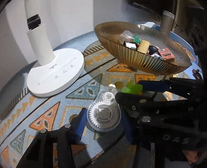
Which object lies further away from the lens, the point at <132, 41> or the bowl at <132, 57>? The point at <132, 41>.
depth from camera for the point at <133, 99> 91 mm.
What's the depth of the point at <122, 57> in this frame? 136 mm.
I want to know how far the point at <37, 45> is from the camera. 131 mm.
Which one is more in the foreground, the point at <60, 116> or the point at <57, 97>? The point at <60, 116>.
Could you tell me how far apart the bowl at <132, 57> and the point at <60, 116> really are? 145 mm.
